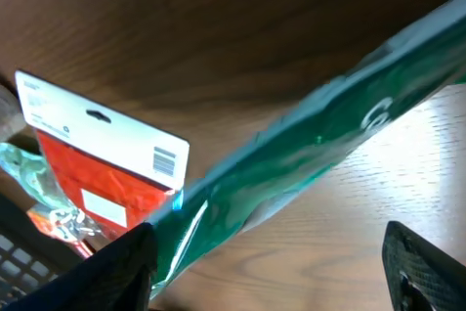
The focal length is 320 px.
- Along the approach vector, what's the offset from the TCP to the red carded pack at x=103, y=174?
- 22.8 centimetres
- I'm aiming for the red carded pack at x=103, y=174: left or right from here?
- left
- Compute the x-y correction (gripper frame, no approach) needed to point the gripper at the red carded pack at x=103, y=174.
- 18.2 centimetres to the left, 11.6 centimetres down
